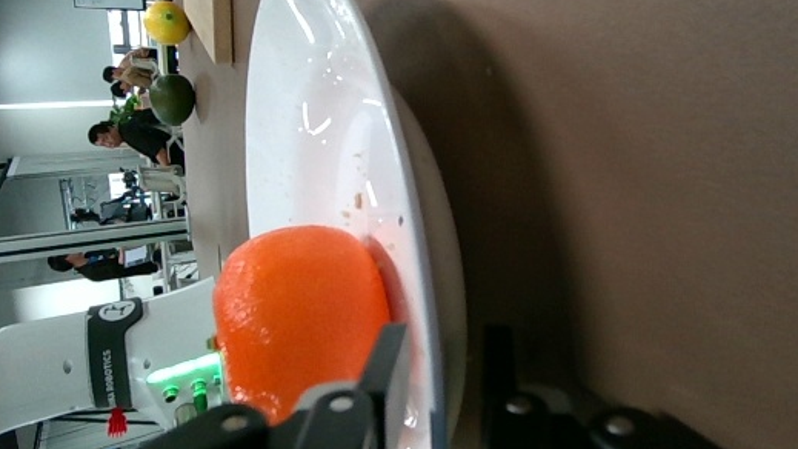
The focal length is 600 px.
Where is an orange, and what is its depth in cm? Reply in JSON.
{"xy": [302, 308], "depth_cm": 18.3}
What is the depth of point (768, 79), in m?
0.087
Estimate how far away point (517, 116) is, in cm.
14.5
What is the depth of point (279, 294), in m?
0.184
